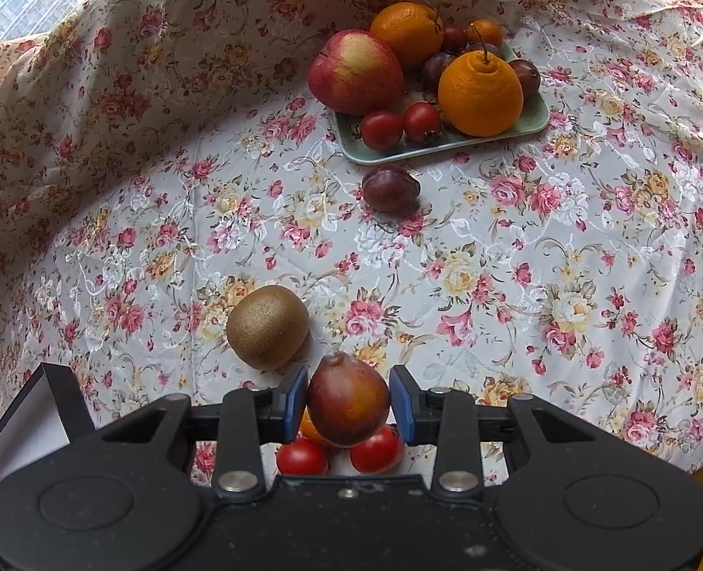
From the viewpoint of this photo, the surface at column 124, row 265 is 32 cm away.
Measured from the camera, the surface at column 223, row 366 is 28 cm away.
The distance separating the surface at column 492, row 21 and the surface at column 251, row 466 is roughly 39 cm.
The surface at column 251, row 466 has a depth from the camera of 6 cm.
